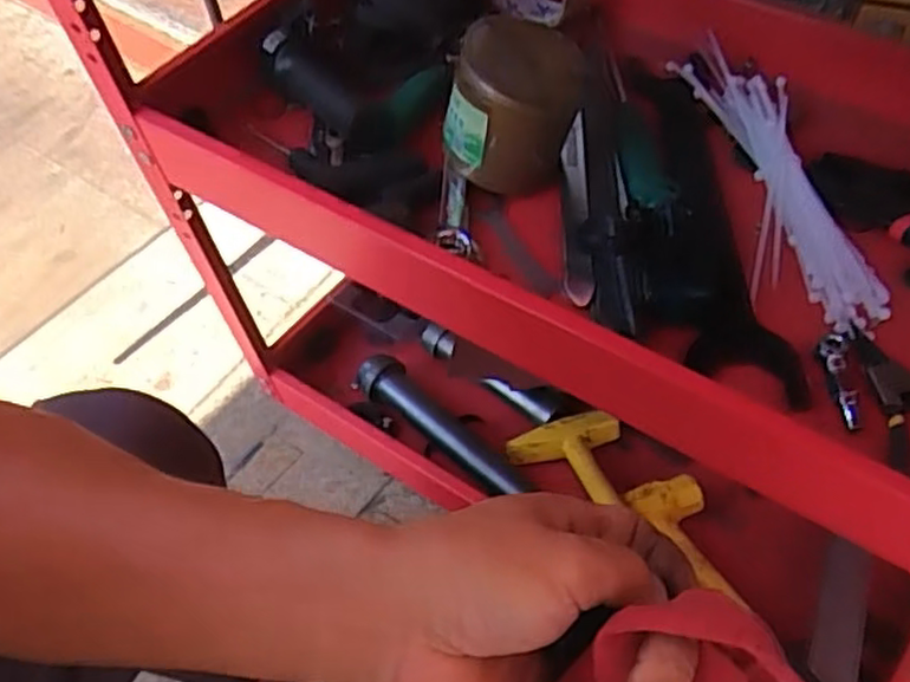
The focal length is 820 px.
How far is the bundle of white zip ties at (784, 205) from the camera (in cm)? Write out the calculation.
Endpoints: (708, 38), (851, 333)
True size ~ 23.3 cm
Apparent size = sqrt((851 - 708)**2 + (333 - 38)**2) = 328 px
Distance from the camera = focal length * true size / apparent size = 820 * 23.3 / 328 = 58.2 cm
